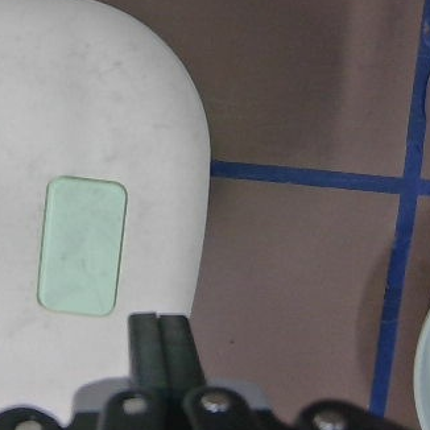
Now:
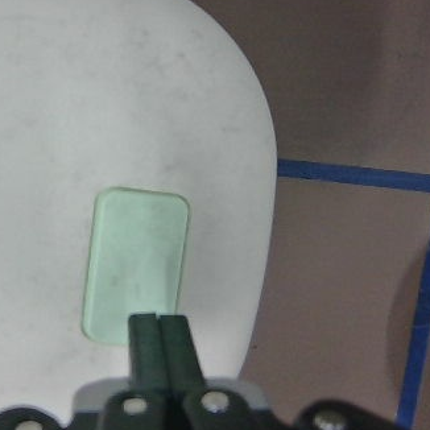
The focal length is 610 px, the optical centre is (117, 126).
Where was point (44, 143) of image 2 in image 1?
[3, 139]
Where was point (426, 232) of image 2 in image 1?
[391, 232]
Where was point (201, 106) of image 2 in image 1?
[134, 106]
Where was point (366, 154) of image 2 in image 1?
[331, 159]
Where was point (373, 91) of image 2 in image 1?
[336, 100]
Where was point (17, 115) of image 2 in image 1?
out of view
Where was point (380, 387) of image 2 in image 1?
[352, 380]
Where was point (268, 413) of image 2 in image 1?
on the gripper
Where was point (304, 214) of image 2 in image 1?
[275, 215]
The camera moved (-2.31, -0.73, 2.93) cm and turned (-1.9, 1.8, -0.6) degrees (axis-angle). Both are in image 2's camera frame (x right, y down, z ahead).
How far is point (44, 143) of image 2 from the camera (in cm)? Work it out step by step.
Same point in image 1: (3, 139)
Lens distortion: small
Corrected for the turn = (3, 139) rotated by (1.9, -1.8, 0.6) degrees = (-17, 117)
Parallax in x = -17 - 44 = -61 px
Pixels from centre = -17 - 117 = -134 px
Depth = (focal length * move right - pixels from centre * move ahead) / parallax = (610 * (-2.31) - (-134) * 2.93) / (-61) = (-1409.1 - (-392.62)) / (-61) = -1016.48 / (-61) = 16.7 cm
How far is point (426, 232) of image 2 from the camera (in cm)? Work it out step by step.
Same point in image 1: (391, 232)
Lens distortion: small
Corrected for the turn = (391, 232) rotated by (1.9, -1.8, 0.6) degrees = (366, 213)
Parallax in x = 366 - 426 = -60 px
Pixels from centre = 366 - 117 = 249 px
Depth = (focal length * move right - pixels from centre * move ahead) / parallax = (610 * (-2.31) - 249 * 2.93) / (-60) = (-1409.1 - 729.57) / (-60) = -2138.67 / (-60) = 35.6 cm
